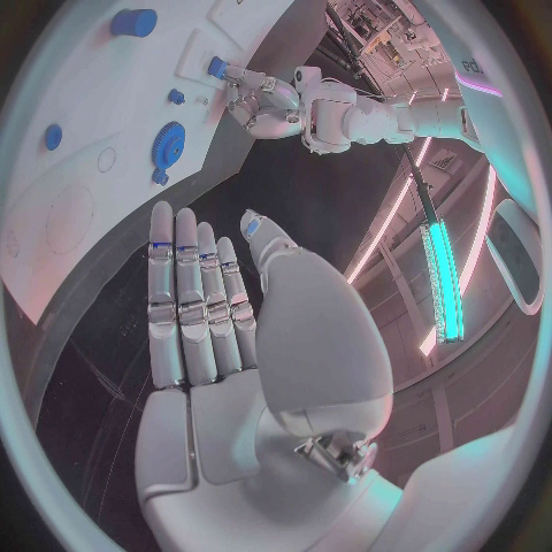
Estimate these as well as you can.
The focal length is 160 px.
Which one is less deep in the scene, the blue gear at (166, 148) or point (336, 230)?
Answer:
The blue gear at (166, 148) is closest.
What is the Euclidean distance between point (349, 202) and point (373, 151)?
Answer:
They're about 13.9 in apart.
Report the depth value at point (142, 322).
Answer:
Looks like 22.3 in.
